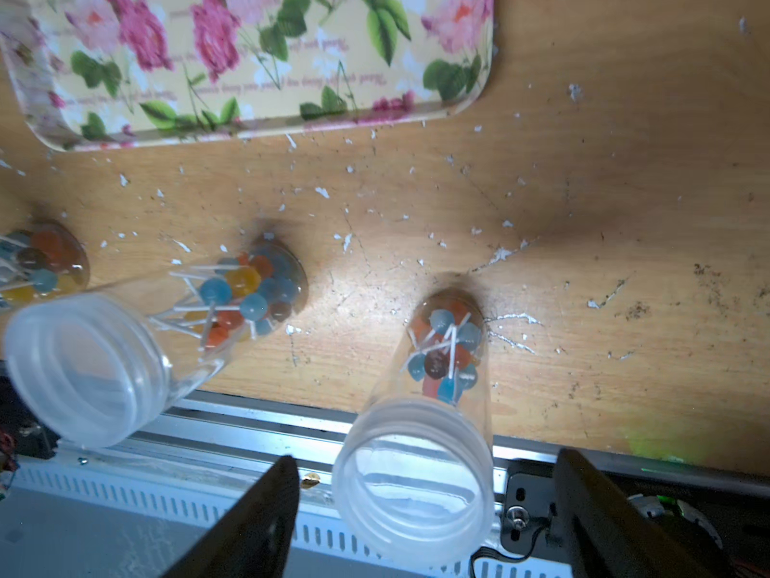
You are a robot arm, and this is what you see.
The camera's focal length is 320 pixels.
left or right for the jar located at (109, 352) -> left
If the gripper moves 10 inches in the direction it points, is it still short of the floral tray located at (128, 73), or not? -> no
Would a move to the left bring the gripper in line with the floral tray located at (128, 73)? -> yes
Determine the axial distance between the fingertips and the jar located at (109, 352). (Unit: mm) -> 28 millimeters
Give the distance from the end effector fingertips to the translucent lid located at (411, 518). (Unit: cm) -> 3.1 centimeters
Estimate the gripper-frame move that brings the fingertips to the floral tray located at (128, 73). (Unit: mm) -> 183 millimeters to the left; 108 millimeters up; 168 millimeters forward
